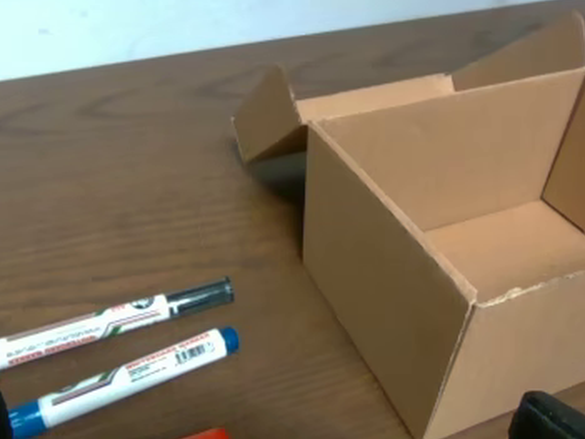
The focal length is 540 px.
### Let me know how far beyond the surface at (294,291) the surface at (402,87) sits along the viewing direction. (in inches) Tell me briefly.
Approximately 3.1 inches.

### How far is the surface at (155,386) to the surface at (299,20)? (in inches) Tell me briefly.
That's roughly 19.0 inches.

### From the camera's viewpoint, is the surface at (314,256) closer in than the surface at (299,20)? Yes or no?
yes

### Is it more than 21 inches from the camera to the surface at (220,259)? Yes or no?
no

